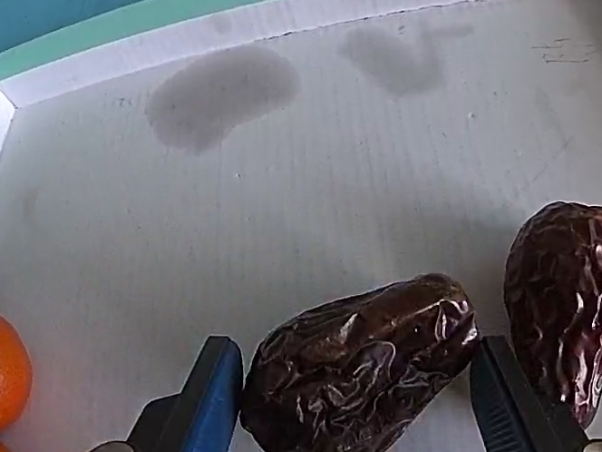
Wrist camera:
> Could a parallel gripper set to 0.06 m close around the wrinkly brown date @ [358, 383]?
A. No B. Yes
B
> Looking at this photo, what's the depth of the wrinkly brown date @ [358, 383]?
A. 0.332 m B. 0.059 m C. 0.187 m D. 0.105 m
D
> how long is the thing, the wrinkly brown date @ [358, 383]
A. 0.121 m B. 0.055 m C. 0.025 m
B
